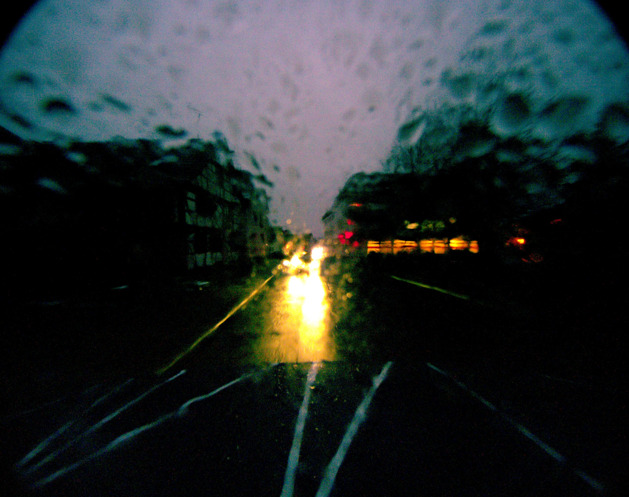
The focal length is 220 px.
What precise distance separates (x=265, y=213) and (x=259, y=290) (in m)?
18.8

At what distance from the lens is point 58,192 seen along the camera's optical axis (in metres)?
11.4

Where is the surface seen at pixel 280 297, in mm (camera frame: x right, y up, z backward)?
(-1277, -1674, -7950)

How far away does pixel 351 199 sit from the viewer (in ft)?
117

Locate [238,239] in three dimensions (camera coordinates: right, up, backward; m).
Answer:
(-6.57, 0.95, -18.71)

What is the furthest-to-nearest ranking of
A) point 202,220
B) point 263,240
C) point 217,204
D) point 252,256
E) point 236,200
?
point 263,240, point 252,256, point 236,200, point 217,204, point 202,220

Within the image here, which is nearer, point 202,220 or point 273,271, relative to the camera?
point 202,220

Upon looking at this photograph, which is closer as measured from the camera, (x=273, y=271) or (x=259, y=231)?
(x=273, y=271)

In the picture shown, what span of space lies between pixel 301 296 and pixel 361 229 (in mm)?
29389

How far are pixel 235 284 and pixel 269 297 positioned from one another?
3519 millimetres

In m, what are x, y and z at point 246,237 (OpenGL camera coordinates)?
(-6.35, 1.19, -20.26)

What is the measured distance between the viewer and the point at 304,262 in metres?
16.3

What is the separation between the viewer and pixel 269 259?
28.8 metres

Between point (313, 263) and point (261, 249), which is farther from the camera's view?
point (261, 249)

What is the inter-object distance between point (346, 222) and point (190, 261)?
25727 mm

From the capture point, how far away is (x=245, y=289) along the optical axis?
9731 millimetres

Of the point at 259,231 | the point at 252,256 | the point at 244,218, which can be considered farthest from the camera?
the point at 259,231

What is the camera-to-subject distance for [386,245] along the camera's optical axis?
117 ft

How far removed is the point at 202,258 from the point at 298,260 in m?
6.37

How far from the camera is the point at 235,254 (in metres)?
17.9

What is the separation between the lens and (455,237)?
32.5 m

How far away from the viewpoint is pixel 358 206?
40.8 m

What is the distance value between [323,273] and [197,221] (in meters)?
8.29
